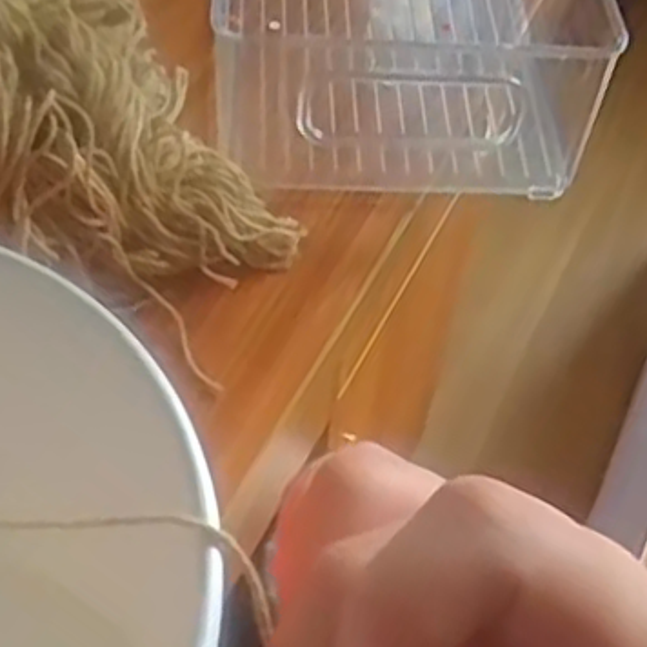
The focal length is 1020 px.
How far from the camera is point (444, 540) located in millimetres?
153

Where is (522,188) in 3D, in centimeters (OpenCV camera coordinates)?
(8.2, -5.5, 42.1)

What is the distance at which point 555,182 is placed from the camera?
425 mm

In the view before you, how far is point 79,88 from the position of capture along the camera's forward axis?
348 millimetres

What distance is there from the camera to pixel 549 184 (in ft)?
1.387

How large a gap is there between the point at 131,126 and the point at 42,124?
0.037 metres

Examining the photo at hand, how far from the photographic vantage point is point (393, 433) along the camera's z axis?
0.885 m

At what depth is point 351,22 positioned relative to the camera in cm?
48.9

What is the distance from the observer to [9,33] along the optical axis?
0.345 metres

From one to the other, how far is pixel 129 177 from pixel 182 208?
0.072ft

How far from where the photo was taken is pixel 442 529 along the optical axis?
0.154 metres

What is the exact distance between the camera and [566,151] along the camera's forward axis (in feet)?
1.352

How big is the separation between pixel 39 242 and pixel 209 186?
0.070 metres

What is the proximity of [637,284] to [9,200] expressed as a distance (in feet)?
4.071

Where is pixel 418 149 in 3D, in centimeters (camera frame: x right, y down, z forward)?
(3.9, -7.0, 41.7)

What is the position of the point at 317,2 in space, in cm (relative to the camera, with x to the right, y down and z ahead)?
(-0.3, -15.1, 48.8)
